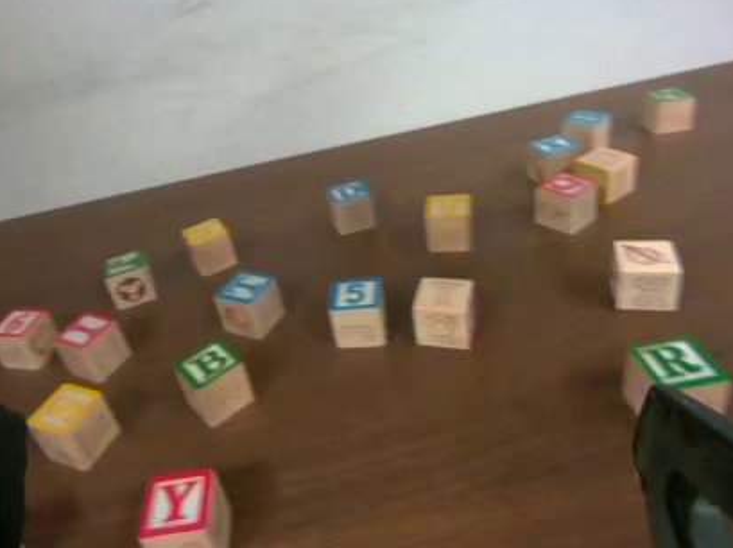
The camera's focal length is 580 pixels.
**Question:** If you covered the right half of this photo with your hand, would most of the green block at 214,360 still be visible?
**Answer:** yes

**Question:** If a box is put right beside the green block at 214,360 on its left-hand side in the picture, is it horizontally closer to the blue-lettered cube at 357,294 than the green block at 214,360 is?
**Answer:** no

